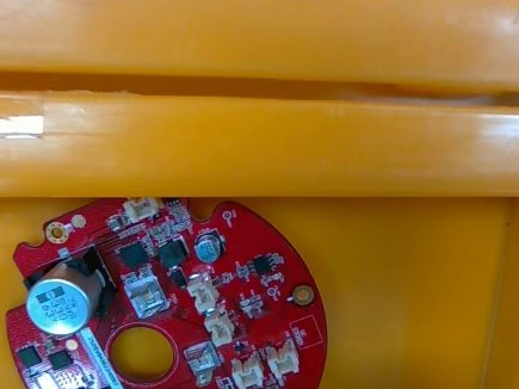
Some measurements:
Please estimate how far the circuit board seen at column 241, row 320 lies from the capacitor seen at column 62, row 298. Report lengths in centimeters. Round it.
5 cm
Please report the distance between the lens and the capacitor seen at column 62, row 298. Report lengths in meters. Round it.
0.11 m
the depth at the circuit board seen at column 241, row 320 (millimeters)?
135 mm
